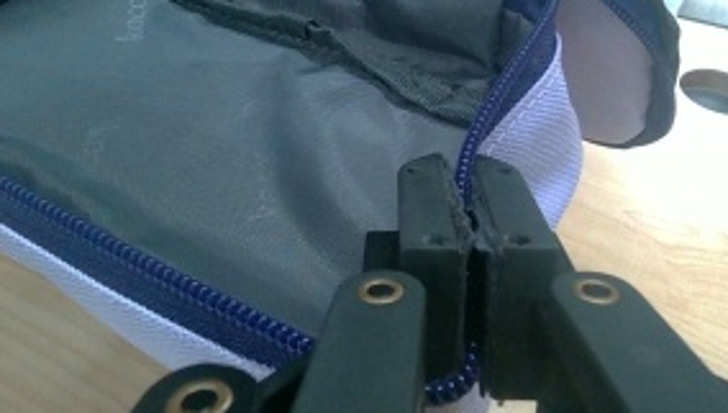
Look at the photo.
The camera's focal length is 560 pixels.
What's the camera depth reading for the pouch at (121,103)? Report lengths in centimeters. Leave out the unit.
16.9
What's the camera depth reading for point (231,303)? Report lengths in centimeters. Leave out the unit.
9.6
What's the camera depth reading for point (434,286)? Report lengths in centimeters. Leave out the unit.
7.6
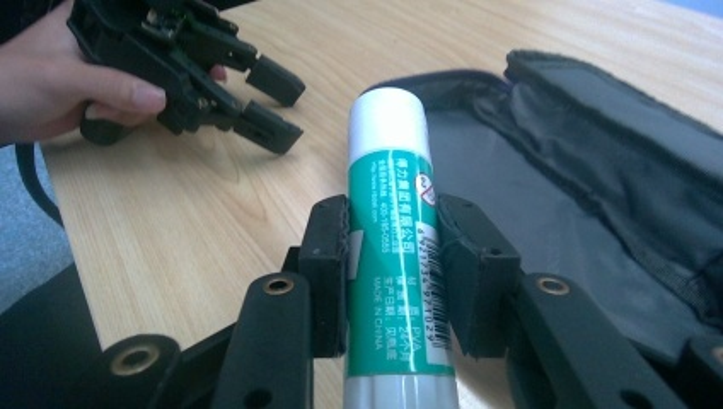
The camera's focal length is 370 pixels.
What's the camera depth reading for point (277,239)? Report lengths in centimeters. Leave out the unit.
21.2
What's the camera depth reading for the glue stick at (389,205)? Report lengths in centimeters. Leave out the unit.
9.4
What's the camera depth reading for the case at (587,195)? Report lengths in centimeters. Leave out the unit.
21.4
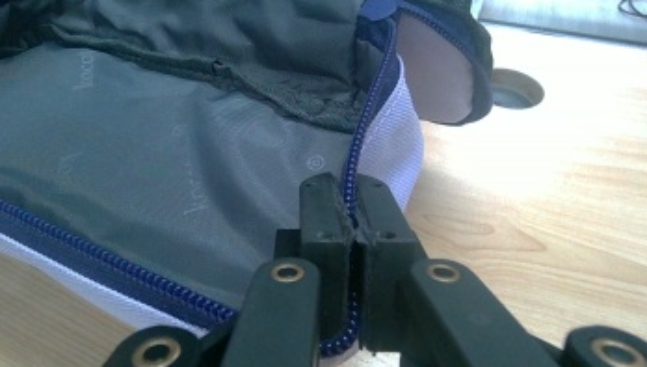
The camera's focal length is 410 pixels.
What's the camera depth reading for the pouch at (144,148)? Report lengths in centimeters. Leave out the unit.
15.2
What's the camera depth reading for point (331,123)? Report lengths in centimeters. Leave out the unit.
14.8
What's the camera depth reading for point (569,118)? Report lengths in centimeters. Leave out the unit.
27.4
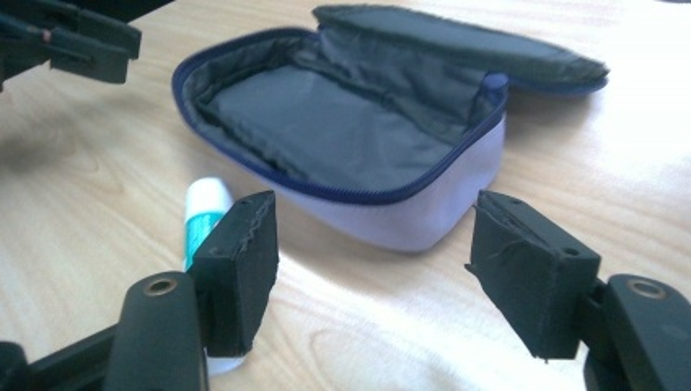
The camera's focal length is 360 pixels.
What's the camera depth reading for the pouch at (341,123)? Report lengths in centimeters. Leave out the unit.
24.1
What's the camera depth reading for the glue stick at (204,212)? Report lengths in centimeters. Leave out the unit.
17.6
What's the camera depth reading for point (206,88)? Report lengths in centimeters. Leave out the unit.
26.8
